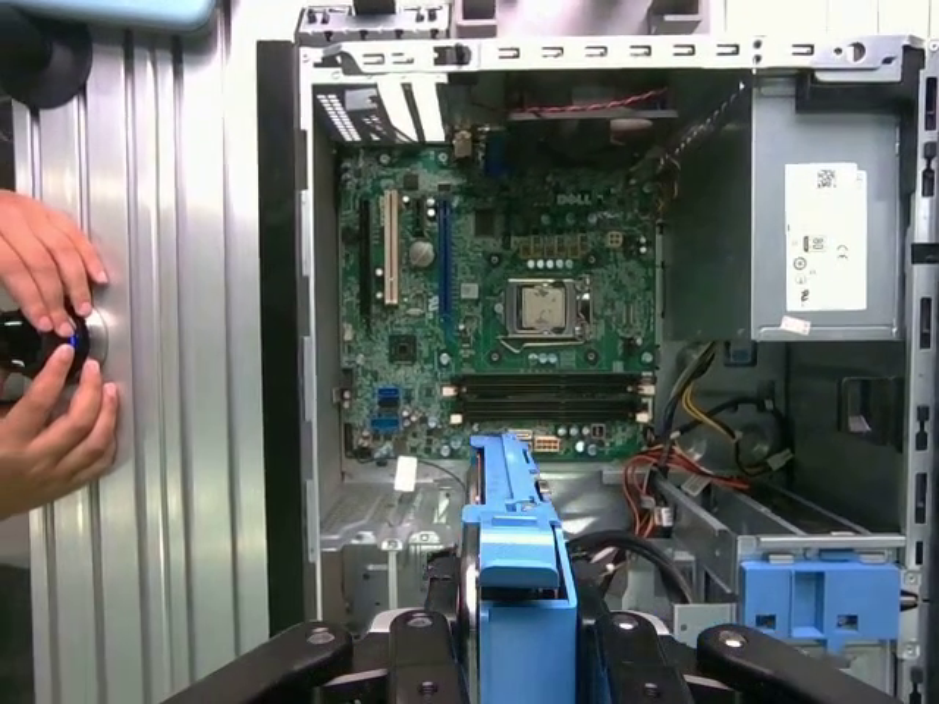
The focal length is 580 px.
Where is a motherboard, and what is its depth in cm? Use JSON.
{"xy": [501, 311], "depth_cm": 45.0}
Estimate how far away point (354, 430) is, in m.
0.456
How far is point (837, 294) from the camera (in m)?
0.306
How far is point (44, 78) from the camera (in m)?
0.465
